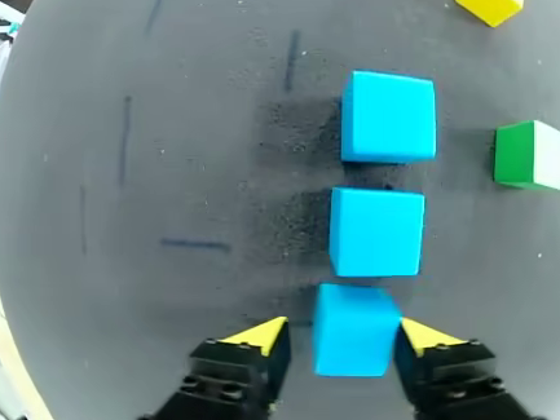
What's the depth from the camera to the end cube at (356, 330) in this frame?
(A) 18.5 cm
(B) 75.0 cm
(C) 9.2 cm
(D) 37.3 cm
C
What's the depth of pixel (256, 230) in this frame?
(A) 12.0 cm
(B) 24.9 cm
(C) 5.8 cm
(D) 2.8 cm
A
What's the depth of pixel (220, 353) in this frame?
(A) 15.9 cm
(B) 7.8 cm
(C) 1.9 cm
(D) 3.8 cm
B
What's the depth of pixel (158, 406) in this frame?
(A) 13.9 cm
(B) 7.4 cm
A
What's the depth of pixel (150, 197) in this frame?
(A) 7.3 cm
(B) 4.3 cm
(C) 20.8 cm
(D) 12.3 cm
D
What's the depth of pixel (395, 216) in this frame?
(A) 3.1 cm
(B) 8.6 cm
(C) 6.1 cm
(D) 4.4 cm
B
